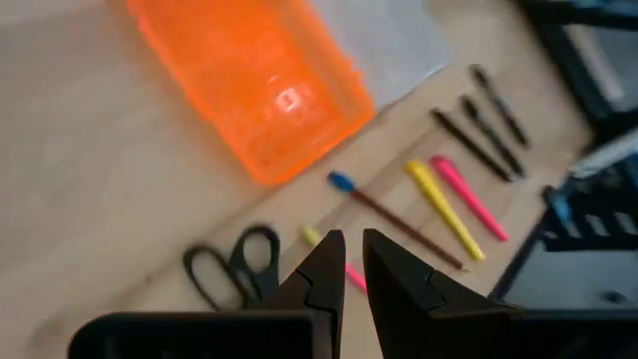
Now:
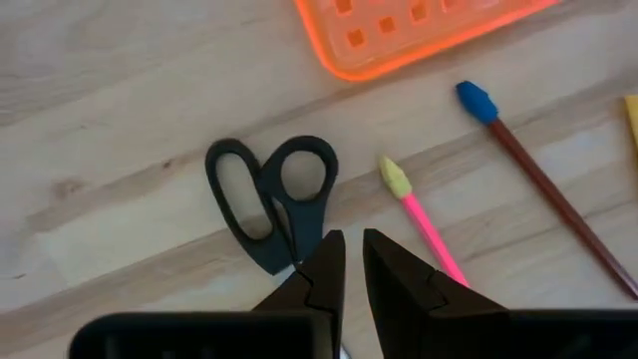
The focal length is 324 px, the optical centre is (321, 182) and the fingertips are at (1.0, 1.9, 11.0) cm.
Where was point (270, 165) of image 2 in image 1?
[235, 250]
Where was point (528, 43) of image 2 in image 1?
[354, 146]
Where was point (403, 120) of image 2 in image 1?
[306, 201]
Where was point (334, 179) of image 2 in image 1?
[279, 248]
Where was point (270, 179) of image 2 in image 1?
[237, 261]
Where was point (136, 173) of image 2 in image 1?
[123, 290]
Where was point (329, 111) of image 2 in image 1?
[262, 206]
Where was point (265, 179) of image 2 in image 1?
[234, 262]
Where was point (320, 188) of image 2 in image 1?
[272, 258]
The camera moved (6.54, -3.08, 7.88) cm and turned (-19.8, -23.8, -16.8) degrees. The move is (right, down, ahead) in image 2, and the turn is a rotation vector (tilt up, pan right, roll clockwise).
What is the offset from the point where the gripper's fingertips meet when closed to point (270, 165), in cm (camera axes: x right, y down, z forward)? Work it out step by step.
Same point in image 1: (235, 250)
Lens distortion: small
Corrected for the turn = (235, 250) rotated by (19.8, 23.8, 16.8) degrees = (372, 129)
Shift in x = 372 - 270 = 102 px
Pixels from centre = 372 - 321 = 51 px
Depth = (focal length × move right - pixels from centre × move ahead) / shift = (324 × 6.54 - 51 × 7.88) / 102 = (2118.96 - 401.88) / 102 = 1717.08 / 102 = 16.8 cm
Right of the camera = (x - centre x) × depth / focal length = (270 - 321) × 16.8 / 324 = -2.6 cm
Down from the camera = (y - centre y) × depth / focal length = (165 - 182) × 16.8 / 324 = -0.9 cm
From the fingertips = (right, down, depth) - fingertips = (-2.6, -0.9, 16.8) - (1.0, 1.9, 11.0) = (-3.6, -2.8, 5.8) cm
Between the fingers? no
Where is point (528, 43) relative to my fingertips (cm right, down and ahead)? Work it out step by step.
Same point in image 1: (354, 146)
Lens distortion: small, but the parallax is too slight for a reliable depth
Depth ≈ 17.2 cm
Right of the camera ≈ 11.2 cm
Down from the camera ≈ -7.5 cm
From the fingertips = (right, down, depth) - fingertips = (11.2, -7.5, 17.2) - (1.0, 1.9, 11.0) = (10.2, -9.4, 6.2) cm
Between the fingers? no
